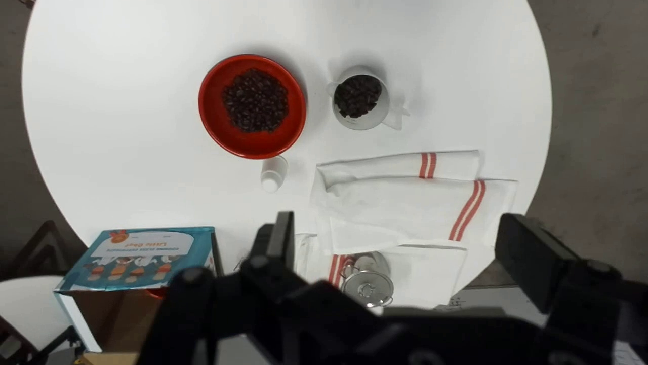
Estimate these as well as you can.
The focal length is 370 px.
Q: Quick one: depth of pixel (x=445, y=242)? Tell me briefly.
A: Maybe 28.8 inches.
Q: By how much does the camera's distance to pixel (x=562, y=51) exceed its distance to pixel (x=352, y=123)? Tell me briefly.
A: Roughly 28.9 inches.
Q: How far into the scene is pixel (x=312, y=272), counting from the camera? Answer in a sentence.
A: It's roughly 30.7 inches from the lens.
